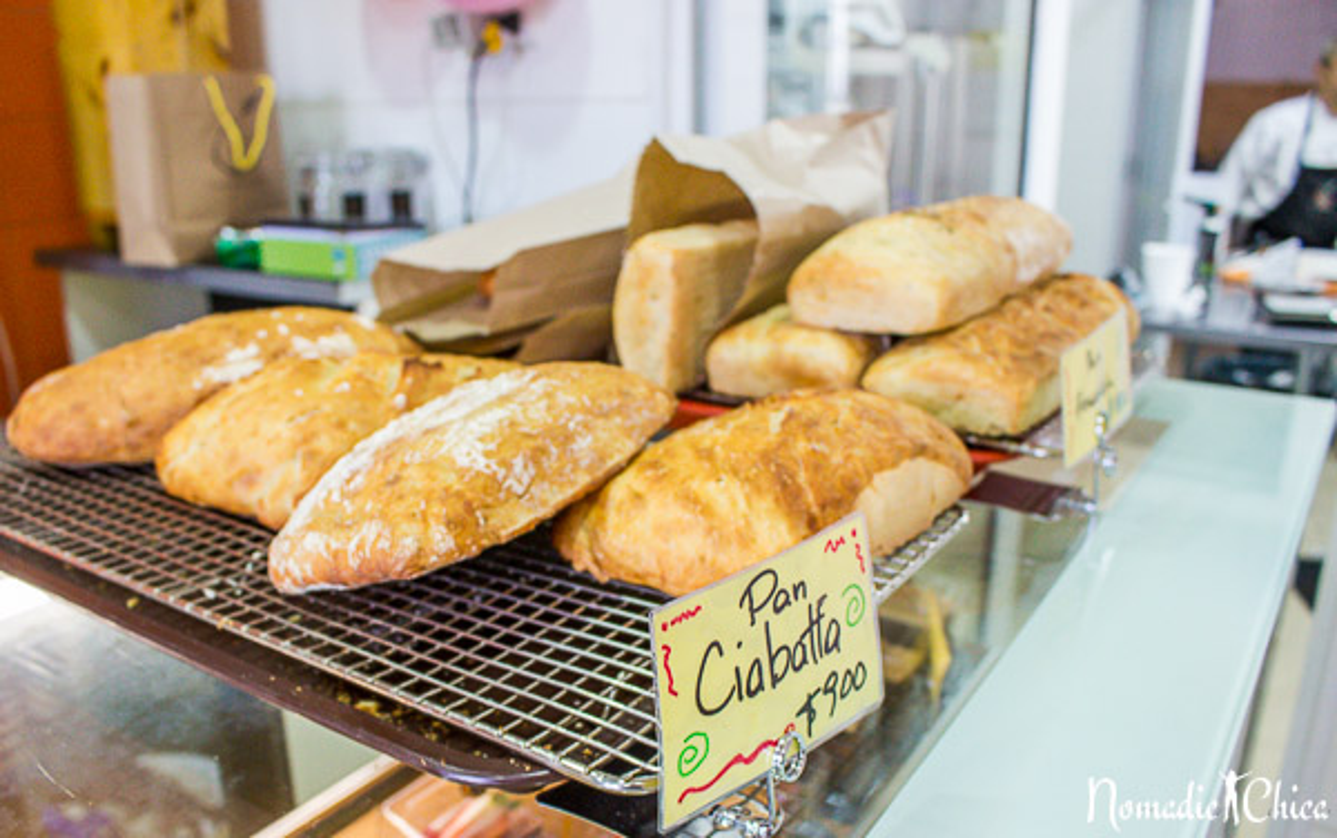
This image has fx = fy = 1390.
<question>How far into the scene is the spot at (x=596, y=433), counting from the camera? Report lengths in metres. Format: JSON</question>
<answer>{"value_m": 0.759}</answer>
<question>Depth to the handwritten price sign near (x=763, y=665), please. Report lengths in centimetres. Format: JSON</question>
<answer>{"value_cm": 58.1}</answer>
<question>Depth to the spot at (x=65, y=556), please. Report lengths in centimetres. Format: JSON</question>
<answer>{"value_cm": 72.8}</answer>
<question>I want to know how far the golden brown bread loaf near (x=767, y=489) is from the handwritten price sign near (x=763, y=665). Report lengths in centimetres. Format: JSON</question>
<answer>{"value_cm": 15.2}</answer>
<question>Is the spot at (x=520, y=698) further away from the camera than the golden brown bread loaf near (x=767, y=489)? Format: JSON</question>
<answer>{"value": false}</answer>
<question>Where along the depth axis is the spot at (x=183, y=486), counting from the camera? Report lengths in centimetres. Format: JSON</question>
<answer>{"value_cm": 79.7}</answer>
